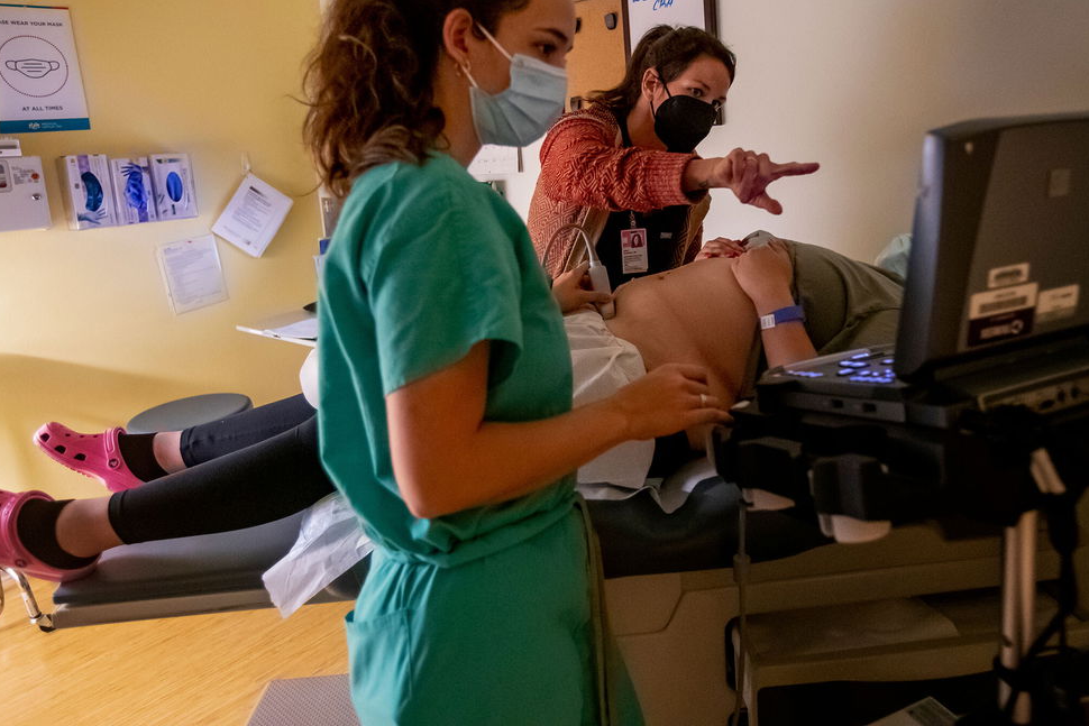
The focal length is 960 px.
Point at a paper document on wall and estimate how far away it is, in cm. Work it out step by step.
Location: (31, 66)
Opposite edges: (5, 3), (58, 130)
Size in the image = √((58 − 5)² + (130 − 3)²) = 138 px
True size ≈ 32.4 cm
Distance from the camera = focal length × true size ÷ size in the image = 960 × 32.4 ÷ 138 = 225.4 cm
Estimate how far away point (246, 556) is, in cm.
137.2
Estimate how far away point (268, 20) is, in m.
2.78
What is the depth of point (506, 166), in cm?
245.1
